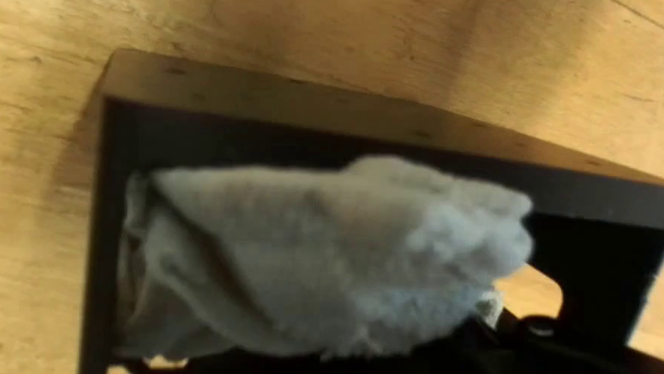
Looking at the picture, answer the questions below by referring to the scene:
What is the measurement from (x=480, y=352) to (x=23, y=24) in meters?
0.19

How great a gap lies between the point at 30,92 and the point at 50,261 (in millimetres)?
70

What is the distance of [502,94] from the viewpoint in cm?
26.9

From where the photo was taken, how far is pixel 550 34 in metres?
0.27

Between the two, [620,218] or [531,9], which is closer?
[620,218]

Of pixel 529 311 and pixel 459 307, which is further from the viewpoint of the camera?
pixel 529 311

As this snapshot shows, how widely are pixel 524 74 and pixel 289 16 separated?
117mm

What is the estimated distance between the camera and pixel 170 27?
8.31 inches

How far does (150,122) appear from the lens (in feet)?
0.30

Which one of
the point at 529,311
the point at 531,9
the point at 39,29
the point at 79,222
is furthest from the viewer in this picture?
the point at 529,311

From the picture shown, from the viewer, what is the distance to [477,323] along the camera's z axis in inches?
4.98

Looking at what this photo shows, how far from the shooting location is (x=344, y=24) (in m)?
0.23

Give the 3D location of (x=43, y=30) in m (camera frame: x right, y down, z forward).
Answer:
(-0.105, -0.057, 0.197)

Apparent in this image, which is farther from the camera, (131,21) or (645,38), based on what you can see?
(645,38)

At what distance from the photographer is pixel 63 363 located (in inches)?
9.29

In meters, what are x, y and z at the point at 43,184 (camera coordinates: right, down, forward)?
(-0.115, -0.001, 0.212)

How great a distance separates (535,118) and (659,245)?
14.2 centimetres

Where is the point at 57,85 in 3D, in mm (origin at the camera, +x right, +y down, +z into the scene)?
(-104, -39, 203)

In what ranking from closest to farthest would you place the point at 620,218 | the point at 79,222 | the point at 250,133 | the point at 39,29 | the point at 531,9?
1. the point at 250,133
2. the point at 620,218
3. the point at 39,29
4. the point at 79,222
5. the point at 531,9

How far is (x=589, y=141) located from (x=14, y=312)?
11.24 inches

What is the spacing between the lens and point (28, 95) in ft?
0.66

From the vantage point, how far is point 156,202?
0.10 m

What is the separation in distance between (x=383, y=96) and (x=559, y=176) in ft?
0.41
